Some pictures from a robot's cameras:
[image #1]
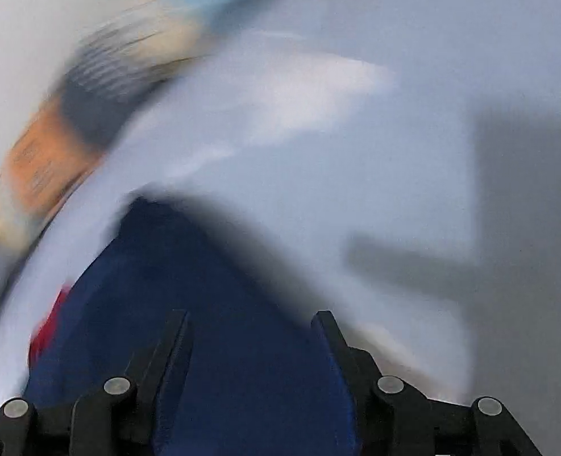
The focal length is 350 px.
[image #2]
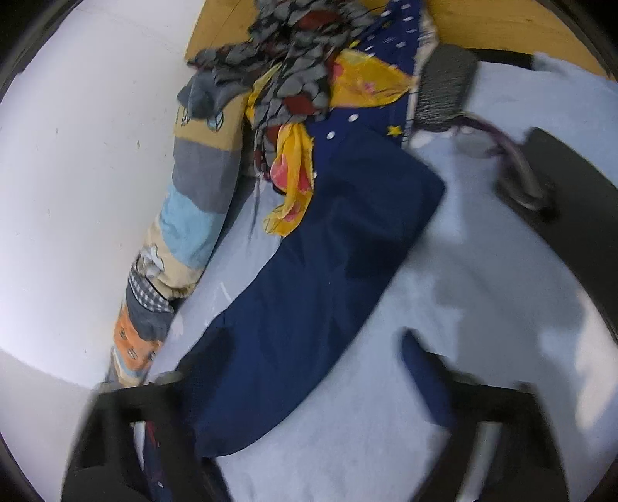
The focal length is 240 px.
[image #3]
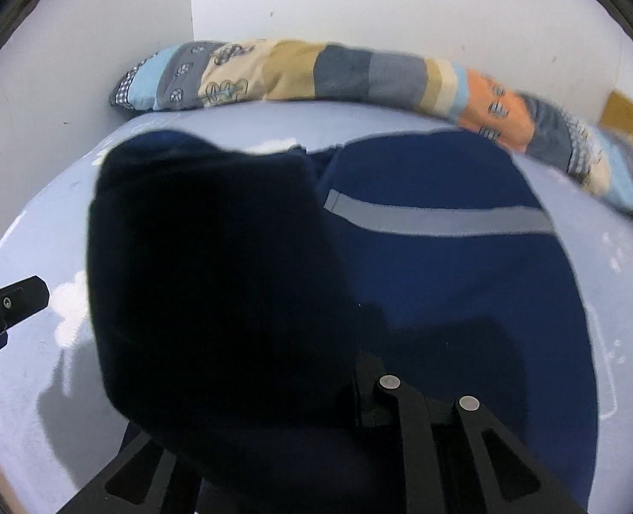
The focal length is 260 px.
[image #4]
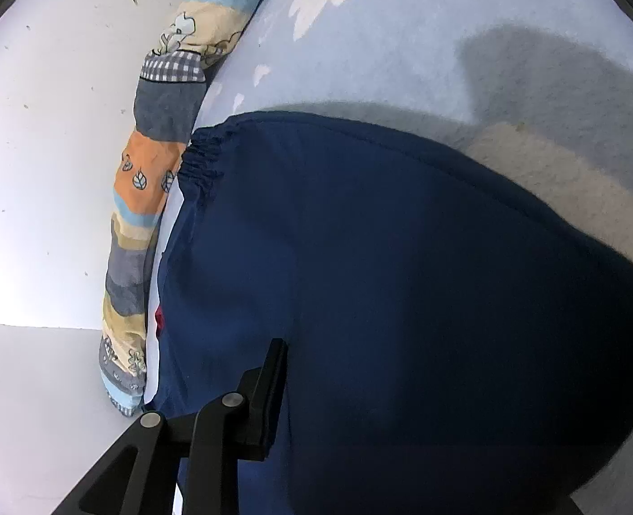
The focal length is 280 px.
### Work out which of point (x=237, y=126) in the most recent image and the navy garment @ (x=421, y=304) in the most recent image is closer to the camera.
navy garment @ (x=421, y=304) in the most recent image

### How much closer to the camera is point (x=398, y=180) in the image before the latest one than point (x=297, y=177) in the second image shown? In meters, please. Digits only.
0.068

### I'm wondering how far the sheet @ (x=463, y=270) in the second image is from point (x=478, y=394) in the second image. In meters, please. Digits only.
0.106

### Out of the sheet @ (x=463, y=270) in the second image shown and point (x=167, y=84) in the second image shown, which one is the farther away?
point (x=167, y=84) in the second image shown

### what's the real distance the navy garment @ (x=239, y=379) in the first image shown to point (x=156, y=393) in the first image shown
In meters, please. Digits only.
0.145

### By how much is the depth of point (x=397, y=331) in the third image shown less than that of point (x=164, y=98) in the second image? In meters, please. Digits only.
0.536

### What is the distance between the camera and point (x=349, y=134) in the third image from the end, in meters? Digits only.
0.204

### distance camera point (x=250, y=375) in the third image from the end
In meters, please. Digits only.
0.242

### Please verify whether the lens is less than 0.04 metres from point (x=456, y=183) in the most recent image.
no

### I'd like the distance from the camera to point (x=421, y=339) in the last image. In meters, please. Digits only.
0.082

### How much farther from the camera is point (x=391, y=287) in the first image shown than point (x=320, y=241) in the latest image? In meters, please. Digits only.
0.076

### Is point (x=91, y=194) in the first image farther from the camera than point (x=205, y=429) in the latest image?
yes

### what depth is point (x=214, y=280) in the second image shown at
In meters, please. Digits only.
0.406

